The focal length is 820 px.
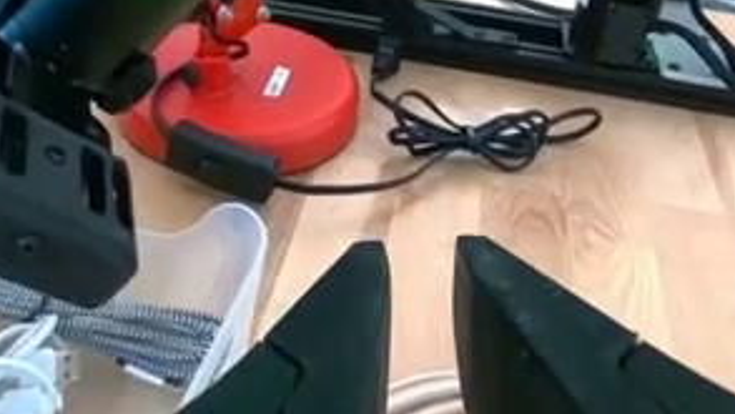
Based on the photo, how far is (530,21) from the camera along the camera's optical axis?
60.1 centimetres

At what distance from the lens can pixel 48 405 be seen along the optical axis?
0.298 metres

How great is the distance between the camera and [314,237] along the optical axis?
0.415 metres

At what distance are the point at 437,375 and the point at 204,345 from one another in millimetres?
96

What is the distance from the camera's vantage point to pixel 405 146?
0.485 m

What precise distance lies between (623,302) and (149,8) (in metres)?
0.284

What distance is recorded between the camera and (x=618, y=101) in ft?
1.837

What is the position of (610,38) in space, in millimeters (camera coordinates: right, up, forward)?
(167, 116, 552)

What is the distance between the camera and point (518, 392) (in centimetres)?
7.9

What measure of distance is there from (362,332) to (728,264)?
0.407m

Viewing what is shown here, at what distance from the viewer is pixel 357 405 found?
0.064 metres

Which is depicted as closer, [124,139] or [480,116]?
[124,139]

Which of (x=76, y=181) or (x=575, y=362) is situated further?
(x=76, y=181)

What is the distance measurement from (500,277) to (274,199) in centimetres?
35.0

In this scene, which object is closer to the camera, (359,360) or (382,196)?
(359,360)

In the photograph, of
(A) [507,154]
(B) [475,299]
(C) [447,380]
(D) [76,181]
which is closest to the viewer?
(B) [475,299]

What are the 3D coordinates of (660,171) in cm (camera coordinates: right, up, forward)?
(17.8, 2.2, 49.7)

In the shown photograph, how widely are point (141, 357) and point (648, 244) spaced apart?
26.9 centimetres

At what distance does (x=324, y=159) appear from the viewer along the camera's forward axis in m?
0.464

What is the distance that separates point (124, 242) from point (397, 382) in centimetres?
17.6

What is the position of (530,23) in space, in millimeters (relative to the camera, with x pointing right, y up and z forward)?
(121, 137, 597)

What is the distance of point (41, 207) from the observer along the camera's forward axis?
17.1cm

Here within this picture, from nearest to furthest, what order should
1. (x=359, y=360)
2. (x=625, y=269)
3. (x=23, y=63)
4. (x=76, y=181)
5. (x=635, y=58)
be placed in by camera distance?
(x=359, y=360) < (x=76, y=181) < (x=23, y=63) < (x=625, y=269) < (x=635, y=58)
